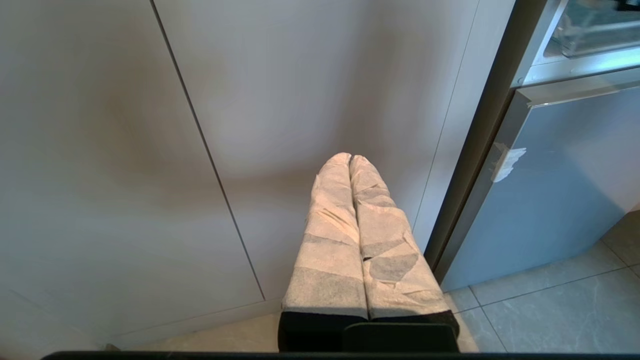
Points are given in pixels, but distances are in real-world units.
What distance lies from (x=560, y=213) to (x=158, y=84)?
1.01 meters

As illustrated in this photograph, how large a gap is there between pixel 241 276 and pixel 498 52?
0.78 m

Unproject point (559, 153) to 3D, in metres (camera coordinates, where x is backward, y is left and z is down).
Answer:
(-0.679, -0.508, -0.063)

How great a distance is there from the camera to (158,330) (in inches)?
39.29

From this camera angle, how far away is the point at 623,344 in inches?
39.74

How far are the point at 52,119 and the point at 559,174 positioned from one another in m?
0.96

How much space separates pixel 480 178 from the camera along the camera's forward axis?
73.4 cm

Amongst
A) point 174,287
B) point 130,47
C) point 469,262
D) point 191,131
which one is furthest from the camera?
point 469,262

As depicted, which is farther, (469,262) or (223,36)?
(469,262)

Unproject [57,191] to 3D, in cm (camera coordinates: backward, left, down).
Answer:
(-53.1, 42.0, 1.2)

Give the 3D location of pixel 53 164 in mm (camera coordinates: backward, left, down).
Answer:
(-494, 398, -28)

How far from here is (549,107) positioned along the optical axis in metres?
0.57

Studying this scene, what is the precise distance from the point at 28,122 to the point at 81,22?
16.9cm

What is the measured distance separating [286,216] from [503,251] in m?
0.69

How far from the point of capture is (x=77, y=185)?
532 millimetres

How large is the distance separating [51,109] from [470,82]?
0.66m

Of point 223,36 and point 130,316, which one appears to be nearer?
point 223,36

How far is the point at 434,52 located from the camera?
52.5 cm

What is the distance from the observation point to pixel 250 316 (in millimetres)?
1085

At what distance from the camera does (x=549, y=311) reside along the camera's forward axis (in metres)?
1.08

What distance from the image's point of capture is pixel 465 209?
2.691 feet

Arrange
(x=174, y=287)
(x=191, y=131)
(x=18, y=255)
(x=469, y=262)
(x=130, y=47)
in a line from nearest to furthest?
(x=130, y=47) → (x=191, y=131) → (x=18, y=255) → (x=174, y=287) → (x=469, y=262)

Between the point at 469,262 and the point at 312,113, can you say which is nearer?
the point at 312,113
